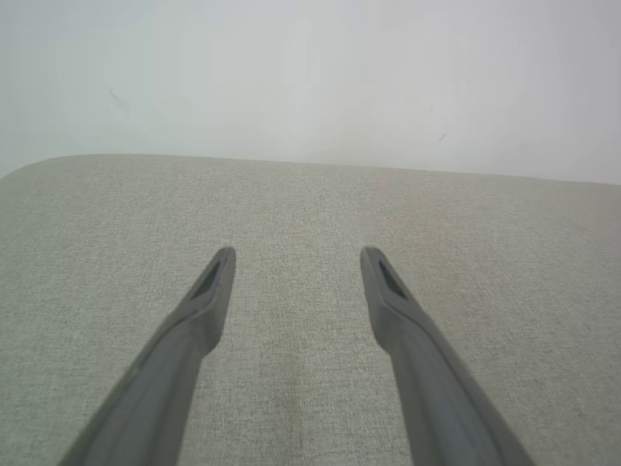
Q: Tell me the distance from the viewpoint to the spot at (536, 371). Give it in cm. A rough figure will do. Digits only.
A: 21
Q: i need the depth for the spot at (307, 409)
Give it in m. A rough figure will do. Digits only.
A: 0.17
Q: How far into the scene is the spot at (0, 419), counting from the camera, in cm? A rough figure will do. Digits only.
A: 15
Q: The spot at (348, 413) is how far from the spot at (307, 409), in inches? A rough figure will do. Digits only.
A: 1
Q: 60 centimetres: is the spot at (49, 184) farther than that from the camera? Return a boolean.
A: false
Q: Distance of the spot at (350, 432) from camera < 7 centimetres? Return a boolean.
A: false
